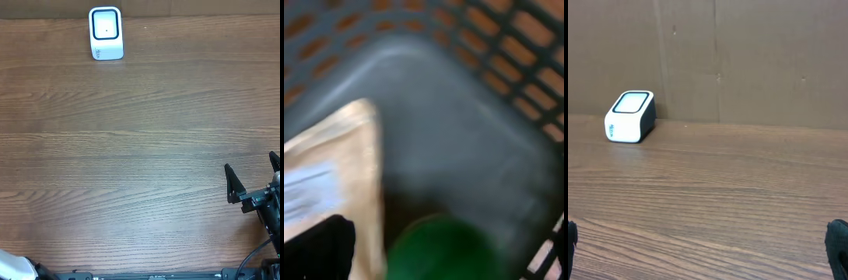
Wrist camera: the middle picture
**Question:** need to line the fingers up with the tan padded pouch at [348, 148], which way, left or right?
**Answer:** Compared with the jaws, the tan padded pouch at [348, 148] is off to the left.

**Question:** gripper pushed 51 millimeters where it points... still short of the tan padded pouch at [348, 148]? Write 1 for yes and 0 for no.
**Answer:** 1

